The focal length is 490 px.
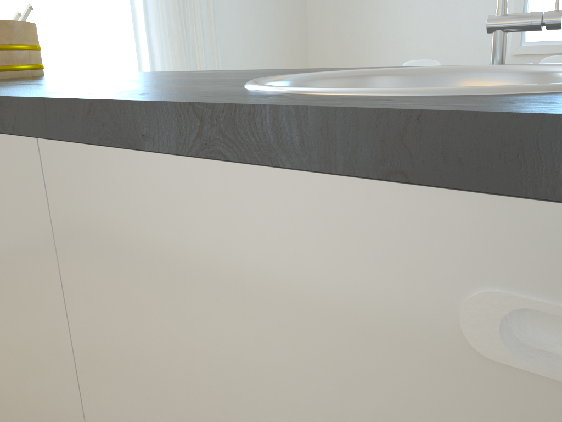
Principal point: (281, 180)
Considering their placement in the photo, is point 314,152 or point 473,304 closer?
point 473,304

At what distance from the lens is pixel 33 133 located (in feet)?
1.61

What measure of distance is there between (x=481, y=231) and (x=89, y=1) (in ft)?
10.6

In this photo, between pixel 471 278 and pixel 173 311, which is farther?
pixel 173 311

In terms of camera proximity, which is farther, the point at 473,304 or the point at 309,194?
the point at 309,194

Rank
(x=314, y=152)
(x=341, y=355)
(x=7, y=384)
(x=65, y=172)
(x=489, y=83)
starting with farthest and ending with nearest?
(x=7, y=384) → (x=489, y=83) → (x=65, y=172) → (x=341, y=355) → (x=314, y=152)

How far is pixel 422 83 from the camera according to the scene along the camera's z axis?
26.8 inches

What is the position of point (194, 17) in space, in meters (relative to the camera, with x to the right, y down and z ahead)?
(-0.62, -1.16, 3.48)

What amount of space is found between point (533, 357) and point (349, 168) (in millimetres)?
137

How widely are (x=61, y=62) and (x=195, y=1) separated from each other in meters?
1.07

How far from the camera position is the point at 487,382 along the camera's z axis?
0.26 m

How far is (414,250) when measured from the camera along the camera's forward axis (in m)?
0.27

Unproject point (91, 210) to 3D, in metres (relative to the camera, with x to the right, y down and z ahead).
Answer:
(-0.18, 0.03, 0.46)

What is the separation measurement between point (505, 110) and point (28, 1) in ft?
10.0

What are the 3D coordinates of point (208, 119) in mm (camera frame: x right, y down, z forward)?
(-51, -43, 343)

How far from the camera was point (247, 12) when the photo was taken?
405cm

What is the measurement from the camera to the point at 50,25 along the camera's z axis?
9.24 feet

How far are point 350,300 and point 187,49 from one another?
3.33 meters

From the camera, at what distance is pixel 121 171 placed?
417mm

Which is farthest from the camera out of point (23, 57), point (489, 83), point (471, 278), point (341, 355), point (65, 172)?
point (23, 57)

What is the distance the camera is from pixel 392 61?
14.3ft

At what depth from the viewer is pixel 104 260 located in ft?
1.53

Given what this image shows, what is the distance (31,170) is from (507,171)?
0.46 metres
